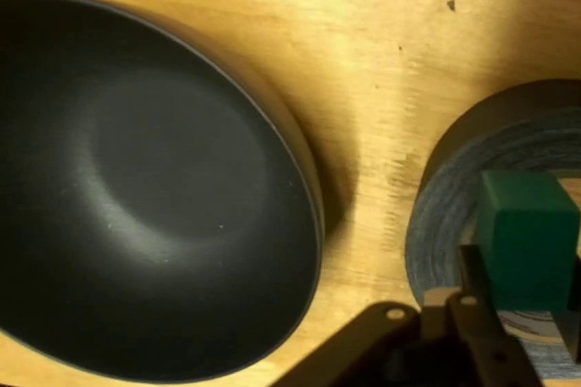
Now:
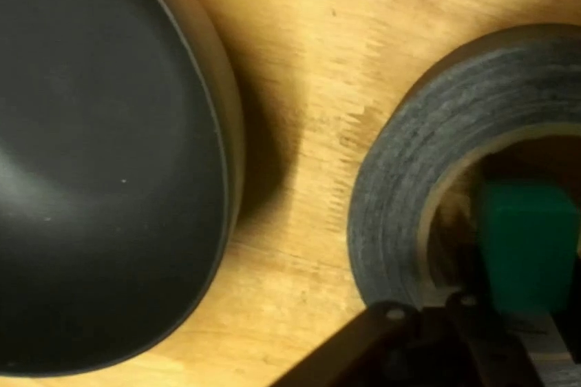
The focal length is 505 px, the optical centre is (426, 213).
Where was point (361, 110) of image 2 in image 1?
[403, 157]
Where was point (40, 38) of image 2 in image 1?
[152, 125]
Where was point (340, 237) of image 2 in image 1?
[393, 255]
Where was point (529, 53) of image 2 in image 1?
[531, 123]
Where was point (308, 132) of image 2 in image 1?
[363, 177]
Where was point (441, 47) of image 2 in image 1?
[463, 104]
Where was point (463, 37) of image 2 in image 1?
[479, 95]
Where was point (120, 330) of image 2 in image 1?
[239, 343]
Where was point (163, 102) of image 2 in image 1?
[249, 165]
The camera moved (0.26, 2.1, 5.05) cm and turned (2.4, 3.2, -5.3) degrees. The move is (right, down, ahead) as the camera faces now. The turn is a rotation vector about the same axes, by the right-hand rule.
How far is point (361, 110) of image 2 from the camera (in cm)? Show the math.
Match in image 1: (403, 157)
Lens distortion: small
Corrected for the turn = (403, 157) rotated by (-2.4, -3.2, 5.3) degrees = (379, 175)
Parallax in y = 175 - 110 = 65 px
Pixels from centre = 175 - 213 = -38 px
Depth = (focal length * move down - pixels from centre * move ahead) / parallax = (505 * 2.1 - (-38) * 5.05) / 65 = (1060.5 - (-191.9)) / 65 = 1252.4 / 65 = 19.3 cm
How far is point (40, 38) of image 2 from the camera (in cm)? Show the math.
Match in image 1: (152, 125)
Lens distortion: small
Corrected for the turn = (152, 125) rotated by (-2.4, -3.2, 5.3) degrees = (125, 117)
Parallax in x = 125 - 40 = 85 px
Pixels from centre = 125 - 426 = -301 px
Depth = (focal length * move right - pixels from centre * move ahead) / parallax = (505 * 0.26 - (-301) * 5.05) / 85 = (131.3 - (-1520.05)) / 85 = 1651.35 / 85 = 19.4 cm
